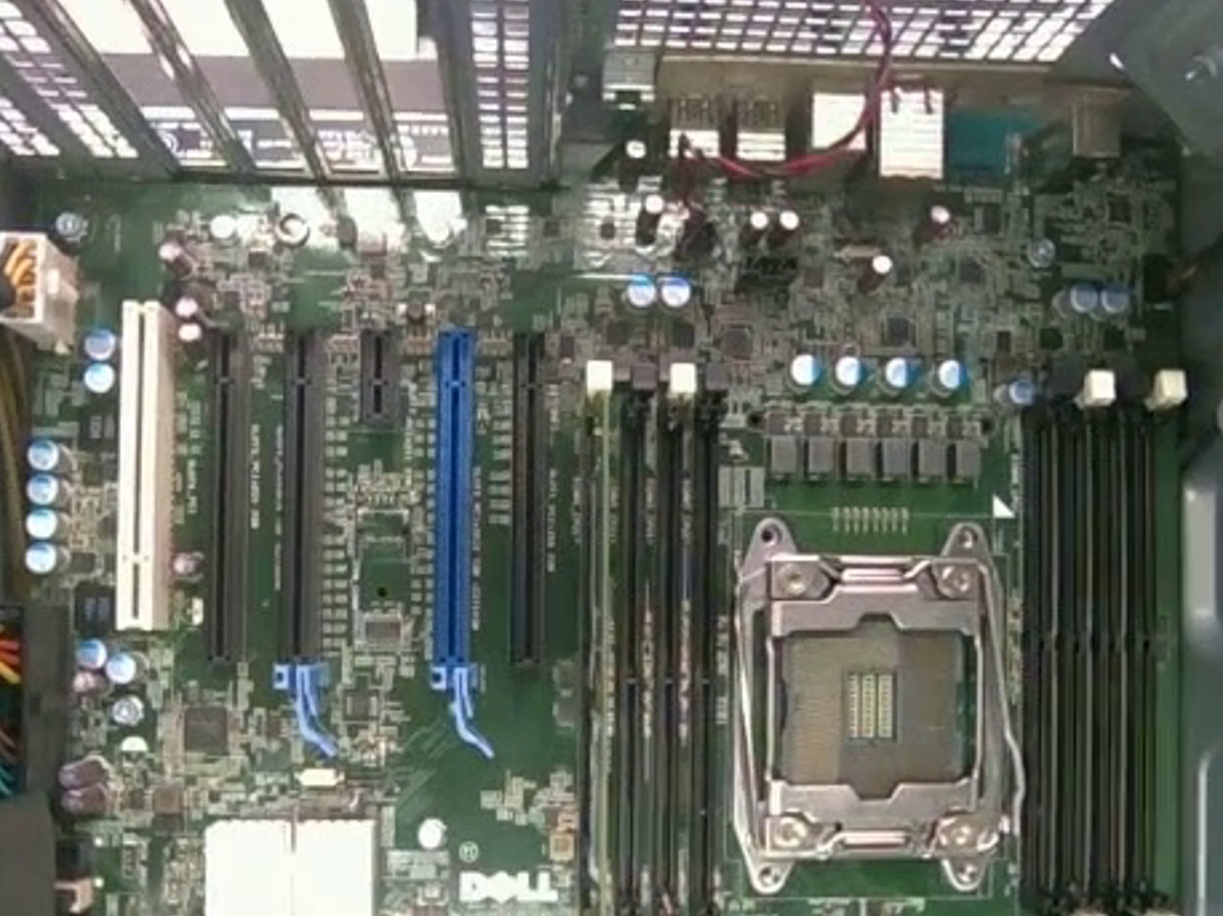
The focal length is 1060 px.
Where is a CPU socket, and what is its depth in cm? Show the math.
Location: (871, 717)
Edge pixels: (877, 556), (877, 858)
Size in pixels = 858 - 556 = 302 px
Actual size ~ 8.3 cm
Depth = focal length * actual size / size in pixels = 1060 * 8.3 / 302 = 29.1 cm
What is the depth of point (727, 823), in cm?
29.1
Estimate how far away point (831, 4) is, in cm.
23.8
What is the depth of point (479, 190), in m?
0.292
